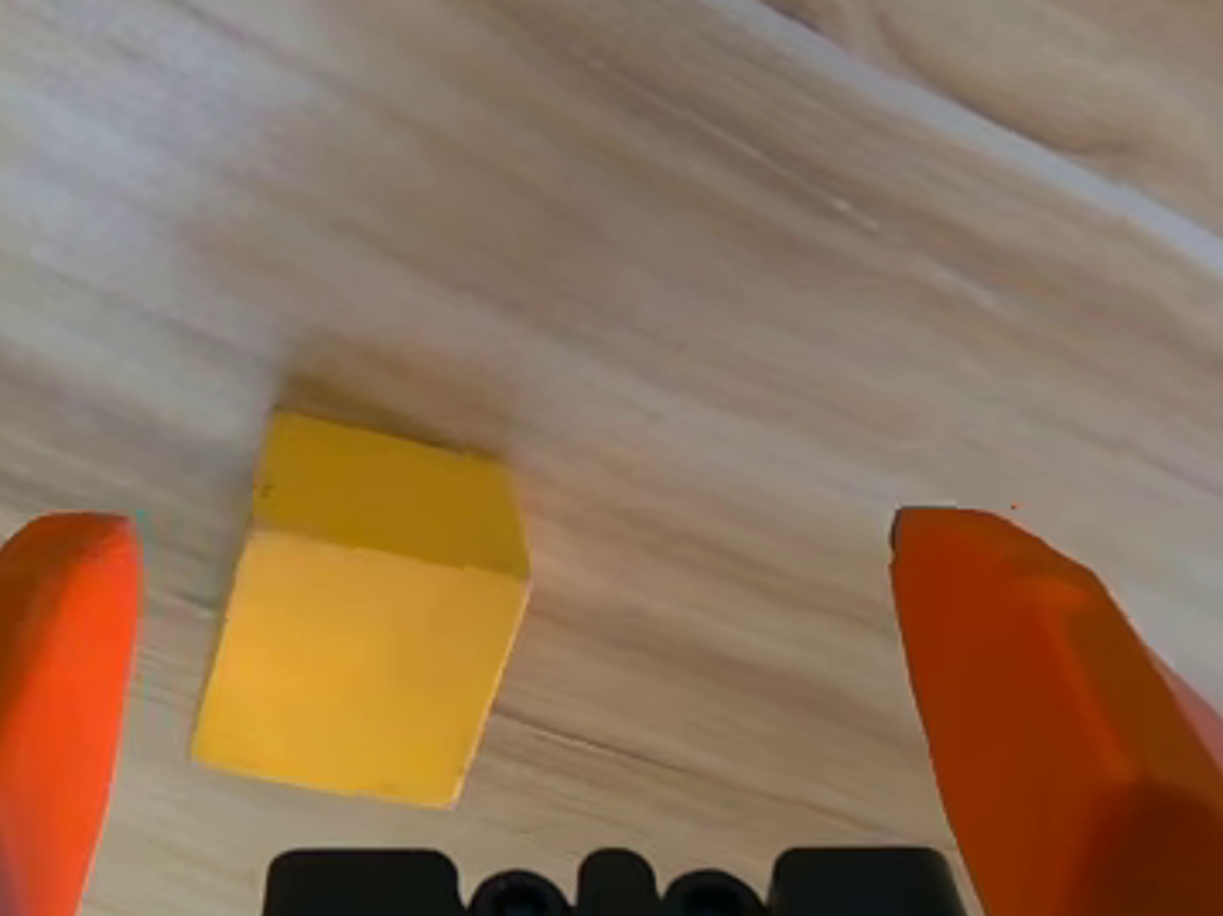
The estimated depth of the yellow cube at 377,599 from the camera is 7 in.
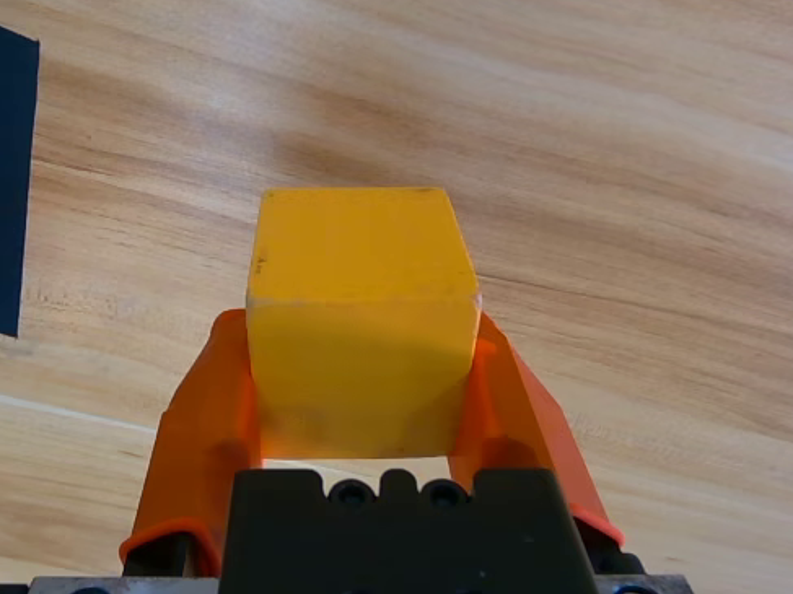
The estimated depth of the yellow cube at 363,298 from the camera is 4 in.
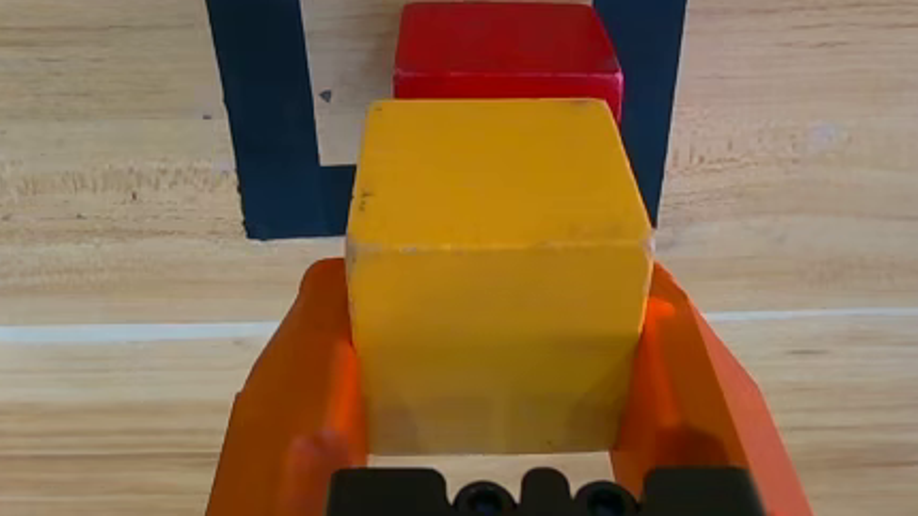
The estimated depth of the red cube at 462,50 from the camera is 6 in.
